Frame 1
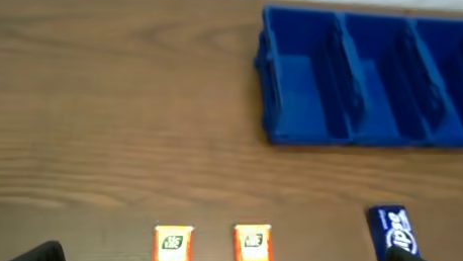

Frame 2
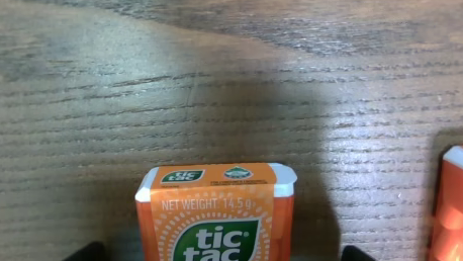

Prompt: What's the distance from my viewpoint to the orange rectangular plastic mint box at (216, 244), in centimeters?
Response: about 7.9 centimetres

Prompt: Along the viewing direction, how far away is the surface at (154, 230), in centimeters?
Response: about 7.8 centimetres

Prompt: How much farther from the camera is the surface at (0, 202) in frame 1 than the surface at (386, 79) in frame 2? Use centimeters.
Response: 24.0 centimetres

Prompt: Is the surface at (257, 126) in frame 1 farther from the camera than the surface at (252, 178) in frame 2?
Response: yes

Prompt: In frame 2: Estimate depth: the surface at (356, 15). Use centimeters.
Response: about 8.0 centimetres

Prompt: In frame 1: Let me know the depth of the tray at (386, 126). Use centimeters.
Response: about 44.6 centimetres

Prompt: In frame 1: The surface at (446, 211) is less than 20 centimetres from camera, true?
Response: no

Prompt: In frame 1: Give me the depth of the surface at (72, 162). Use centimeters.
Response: about 35.9 centimetres

